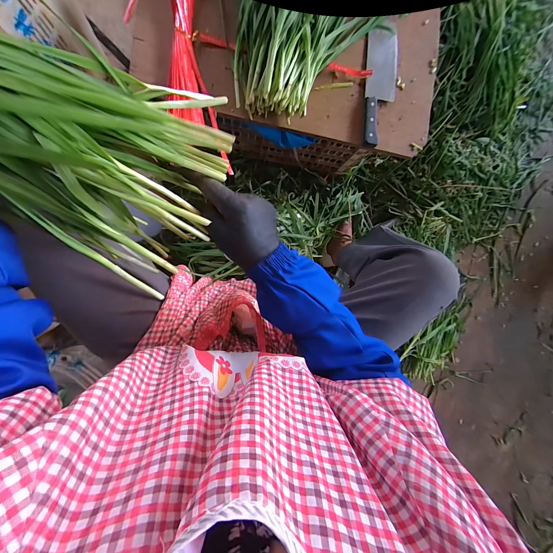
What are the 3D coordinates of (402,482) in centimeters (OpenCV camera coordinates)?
(8.9, 14.6, 17.8)

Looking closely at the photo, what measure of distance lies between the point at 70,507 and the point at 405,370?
2.318 ft

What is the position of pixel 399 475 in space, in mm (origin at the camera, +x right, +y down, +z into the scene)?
(89, 143, 181)

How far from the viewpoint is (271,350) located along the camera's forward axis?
0.380 metres

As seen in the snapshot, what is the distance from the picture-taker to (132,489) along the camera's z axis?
0.158 meters

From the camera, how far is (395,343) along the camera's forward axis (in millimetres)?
407

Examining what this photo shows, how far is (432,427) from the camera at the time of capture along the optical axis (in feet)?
0.809

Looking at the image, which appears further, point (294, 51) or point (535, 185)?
point (535, 185)

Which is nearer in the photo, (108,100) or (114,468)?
(114,468)

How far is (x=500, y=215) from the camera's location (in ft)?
2.919

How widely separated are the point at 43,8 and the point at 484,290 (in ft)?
4.456

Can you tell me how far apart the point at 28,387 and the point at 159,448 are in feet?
0.424

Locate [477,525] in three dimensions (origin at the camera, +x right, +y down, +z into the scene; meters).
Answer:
(0.127, 0.158, 0.159)

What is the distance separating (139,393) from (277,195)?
54.6 cm

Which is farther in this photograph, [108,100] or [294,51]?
[294,51]

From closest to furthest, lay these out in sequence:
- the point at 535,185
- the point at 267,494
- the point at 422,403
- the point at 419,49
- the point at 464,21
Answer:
the point at 267,494 → the point at 422,403 → the point at 419,49 → the point at 464,21 → the point at 535,185

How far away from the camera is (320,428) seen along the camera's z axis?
208 mm

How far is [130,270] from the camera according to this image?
0.387m

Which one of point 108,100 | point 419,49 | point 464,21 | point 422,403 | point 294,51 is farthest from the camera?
point 464,21

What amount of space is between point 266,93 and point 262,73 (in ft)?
0.126

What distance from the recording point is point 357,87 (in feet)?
1.689

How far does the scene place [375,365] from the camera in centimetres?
29.0

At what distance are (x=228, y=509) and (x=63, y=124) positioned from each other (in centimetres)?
27.6
